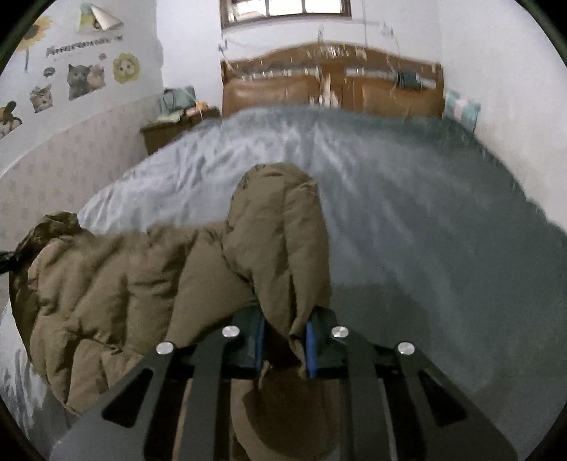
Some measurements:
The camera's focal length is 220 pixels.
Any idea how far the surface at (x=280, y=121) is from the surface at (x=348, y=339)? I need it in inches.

About 48.9 inches.

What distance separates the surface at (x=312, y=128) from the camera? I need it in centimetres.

It's roughly 99.8 centimetres from the lens.

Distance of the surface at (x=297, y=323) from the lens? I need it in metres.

About 0.085 metres.

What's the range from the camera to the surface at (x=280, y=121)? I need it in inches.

43.9 inches.

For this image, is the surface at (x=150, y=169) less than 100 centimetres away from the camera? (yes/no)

Yes

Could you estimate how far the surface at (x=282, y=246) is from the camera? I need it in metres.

The camera is 0.104 metres from the surface at (x=282, y=246).

